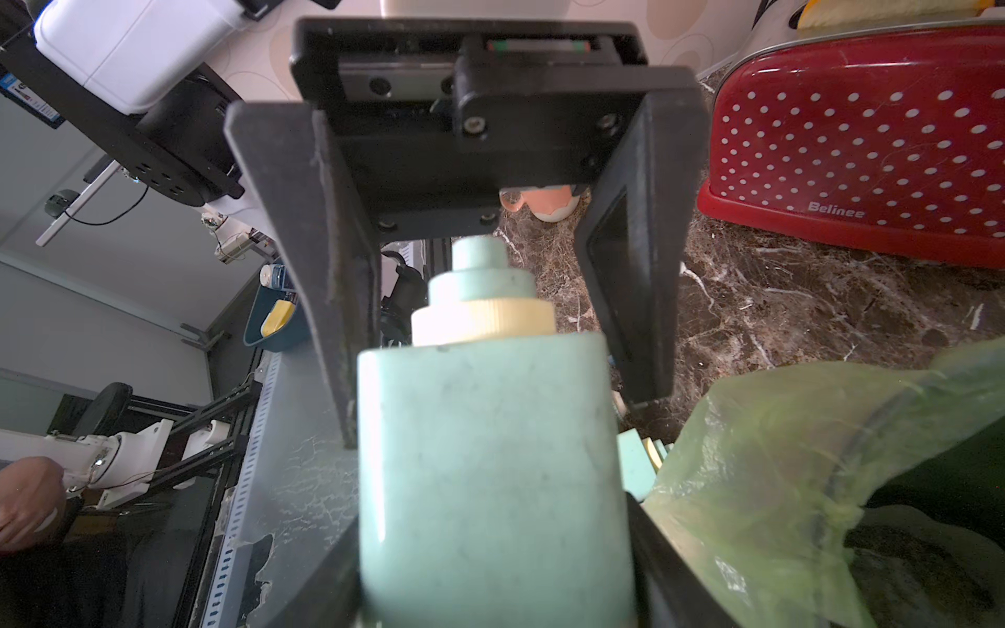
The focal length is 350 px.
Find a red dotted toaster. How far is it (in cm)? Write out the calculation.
Position in the image: (856, 155)
Opposite edges: (851, 32), (851, 247)
Apparent size = 247 − 32 = 215 px
Real size ≈ 18.8 cm
Distance from the camera = focal length × real size ÷ apparent size = 350 × 18.8 ÷ 215 = 30.6 cm
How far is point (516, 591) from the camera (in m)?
0.061
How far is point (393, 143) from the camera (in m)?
0.108
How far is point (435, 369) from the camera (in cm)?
6.8
